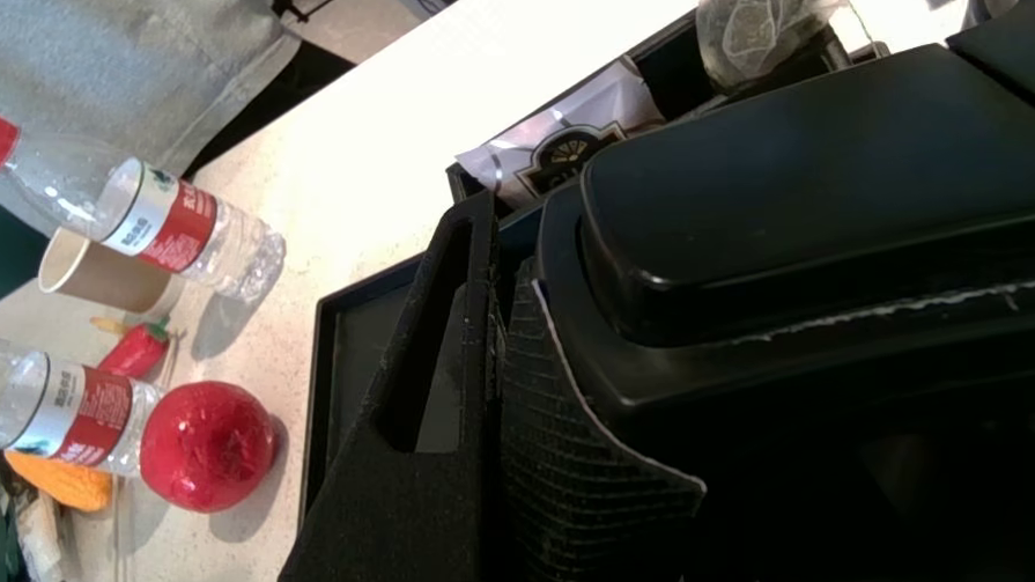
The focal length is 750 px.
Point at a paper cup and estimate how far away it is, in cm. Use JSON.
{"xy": [86, 271], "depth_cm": 59.6}
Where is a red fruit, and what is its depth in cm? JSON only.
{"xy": [209, 431], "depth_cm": 44.1}
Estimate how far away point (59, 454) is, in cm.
47.8
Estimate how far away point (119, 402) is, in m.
0.499
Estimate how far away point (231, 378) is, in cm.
55.3
